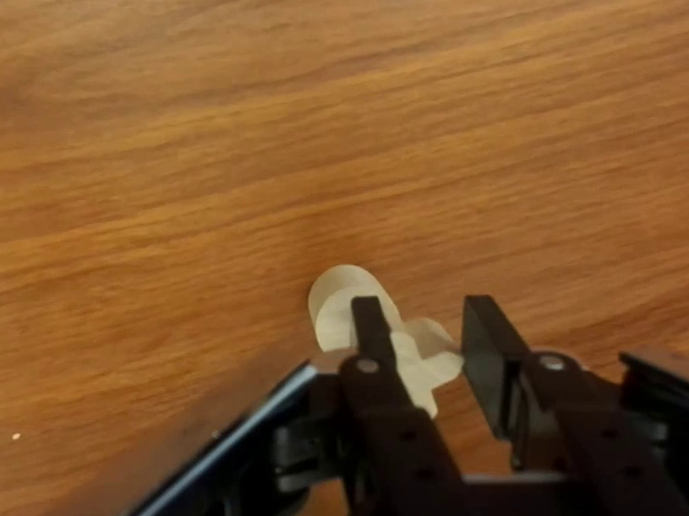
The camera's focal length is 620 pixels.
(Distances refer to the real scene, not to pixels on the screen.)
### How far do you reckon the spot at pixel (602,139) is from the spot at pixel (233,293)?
14.3 centimetres

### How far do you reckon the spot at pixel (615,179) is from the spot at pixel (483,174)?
4.9 centimetres

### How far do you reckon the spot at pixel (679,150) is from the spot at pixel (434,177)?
9.1 centimetres

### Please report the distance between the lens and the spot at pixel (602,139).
22.5 centimetres

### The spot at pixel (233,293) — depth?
22.1 centimetres

